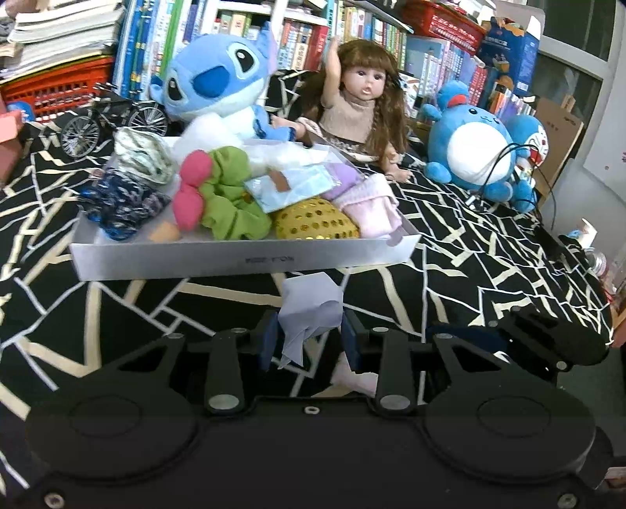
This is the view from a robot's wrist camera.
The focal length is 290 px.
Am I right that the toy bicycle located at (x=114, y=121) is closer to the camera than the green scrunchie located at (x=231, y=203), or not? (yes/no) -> no
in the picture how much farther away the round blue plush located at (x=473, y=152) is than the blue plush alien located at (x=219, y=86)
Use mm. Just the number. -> 181
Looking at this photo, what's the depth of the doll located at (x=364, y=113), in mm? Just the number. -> 454
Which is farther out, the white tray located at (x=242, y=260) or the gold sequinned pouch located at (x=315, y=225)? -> gold sequinned pouch
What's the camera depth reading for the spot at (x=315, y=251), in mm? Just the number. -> 232
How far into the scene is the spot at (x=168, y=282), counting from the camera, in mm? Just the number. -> 197
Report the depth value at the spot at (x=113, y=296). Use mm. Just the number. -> 171
